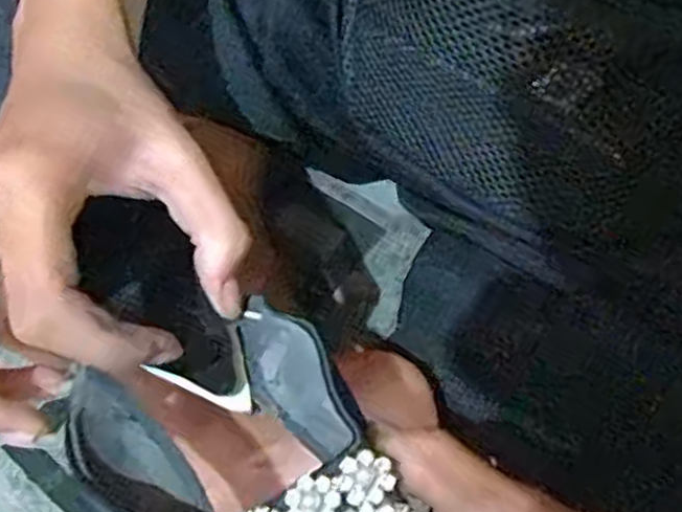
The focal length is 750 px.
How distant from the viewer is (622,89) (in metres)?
0.322

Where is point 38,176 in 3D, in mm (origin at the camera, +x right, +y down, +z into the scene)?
(-91, -24, 226)

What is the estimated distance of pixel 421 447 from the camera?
0.200 metres

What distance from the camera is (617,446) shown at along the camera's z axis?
0.303m

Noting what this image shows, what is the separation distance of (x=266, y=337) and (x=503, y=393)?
4.59 inches

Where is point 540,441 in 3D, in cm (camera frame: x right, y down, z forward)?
(8.3, 7.7, 31.4)

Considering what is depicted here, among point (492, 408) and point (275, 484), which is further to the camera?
point (492, 408)

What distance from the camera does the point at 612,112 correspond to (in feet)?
1.065

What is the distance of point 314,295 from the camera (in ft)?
1.413

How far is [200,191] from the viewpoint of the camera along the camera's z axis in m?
0.264

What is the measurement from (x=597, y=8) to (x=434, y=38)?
7.5cm

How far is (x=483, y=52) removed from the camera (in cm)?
35.1

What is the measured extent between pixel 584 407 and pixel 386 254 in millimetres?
151

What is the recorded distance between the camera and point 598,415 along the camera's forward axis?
30.9 centimetres

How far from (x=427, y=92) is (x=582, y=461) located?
0.181 m

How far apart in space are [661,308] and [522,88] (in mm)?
115

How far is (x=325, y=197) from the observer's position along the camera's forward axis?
44.5cm

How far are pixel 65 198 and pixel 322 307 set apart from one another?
0.218 m

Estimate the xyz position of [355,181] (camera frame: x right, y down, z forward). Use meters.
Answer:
(0.009, -0.044, 0.444)
